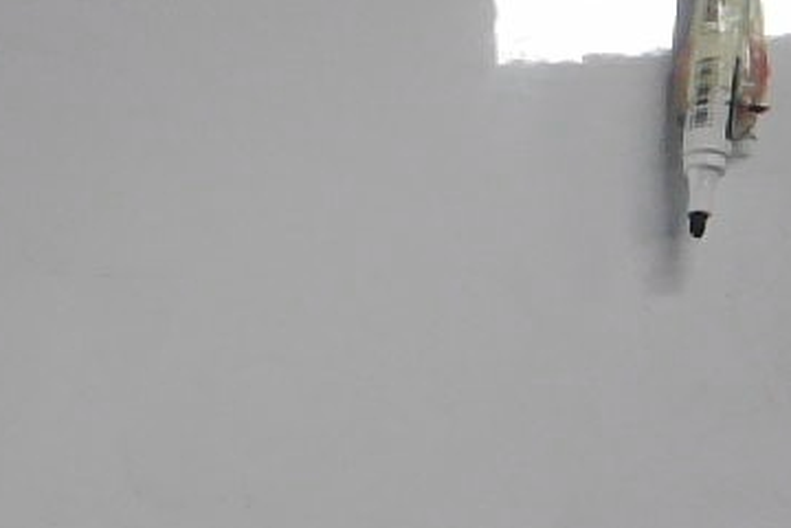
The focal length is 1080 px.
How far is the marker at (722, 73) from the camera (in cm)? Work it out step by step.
Actual span: about 2.8 cm
Edges: (680, 73), (767, 73)
Span in pixels = 767 - 680 = 87 px
Distance from the camera = focal length * actual span / span in pixels = 1080 * 2.8 / 87 = 34.8 cm
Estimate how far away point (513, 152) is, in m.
0.363
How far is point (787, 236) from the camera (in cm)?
34.9
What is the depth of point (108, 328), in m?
0.358
